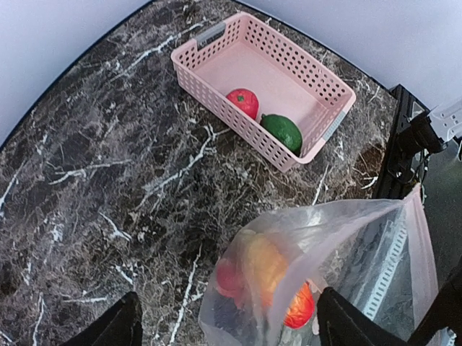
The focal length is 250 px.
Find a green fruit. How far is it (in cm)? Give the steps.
Position in the image: (278, 125)
Opposite edges: (267, 115), (301, 144)
Apparent size = √((301 − 267)² + (144 − 115)²) = 45 px
Real size ≈ 7.3 cm
Distance = focal length × real size / apparent size = 250 × 7.3 / 45 = 40.6 cm
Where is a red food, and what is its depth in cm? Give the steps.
Position in the image: (244, 99)
Opposite edges: (234, 90), (258, 110)
Apparent size = √((258 − 234)² + (110 − 90)²) = 31 px
Real size ≈ 5.2 cm
Distance = focal length × real size / apparent size = 250 × 5.2 / 31 = 41.9 cm
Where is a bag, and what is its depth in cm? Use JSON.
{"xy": [366, 249], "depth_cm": 40.5}
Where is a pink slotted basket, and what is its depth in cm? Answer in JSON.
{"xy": [241, 53], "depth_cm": 50.7}
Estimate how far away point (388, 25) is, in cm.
45.1
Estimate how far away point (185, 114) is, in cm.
44.9
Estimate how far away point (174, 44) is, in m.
0.50
